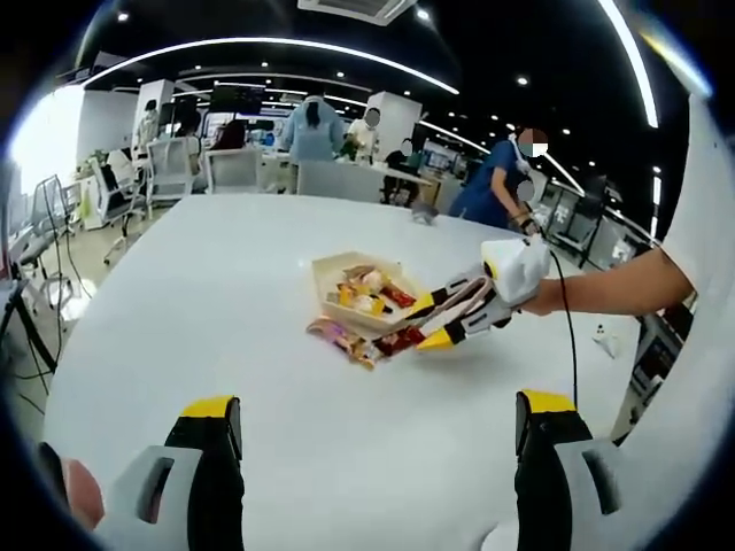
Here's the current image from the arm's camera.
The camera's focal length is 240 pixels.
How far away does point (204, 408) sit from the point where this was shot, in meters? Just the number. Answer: 0.073
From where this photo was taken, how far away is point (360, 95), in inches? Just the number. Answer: 198.8
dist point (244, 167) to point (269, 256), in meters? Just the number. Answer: 1.405
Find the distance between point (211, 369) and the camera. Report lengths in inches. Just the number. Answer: 9.1
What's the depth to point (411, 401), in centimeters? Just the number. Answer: 27.1
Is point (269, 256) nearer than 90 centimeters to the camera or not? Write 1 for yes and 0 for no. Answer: 1
